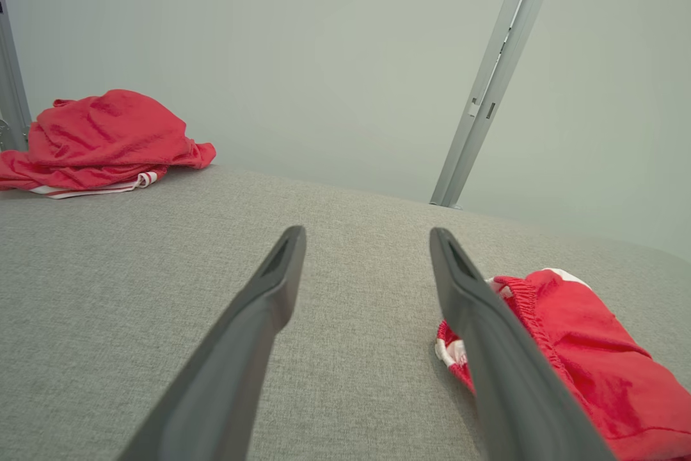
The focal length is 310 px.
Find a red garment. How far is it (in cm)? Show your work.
Position in the image: (108, 139)
Opposite edges: (88, 97), (105, 192)
Apparent span = √((105 − 88)² + (192 − 97)²) = 97 px
True span ≈ 10.5 cm
Distance = focal length × true span ÷ apparent span = 310 × 10.5 ÷ 97 = 33.6 cm
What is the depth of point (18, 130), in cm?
68.9
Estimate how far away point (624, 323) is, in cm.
31.3
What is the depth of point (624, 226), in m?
0.850
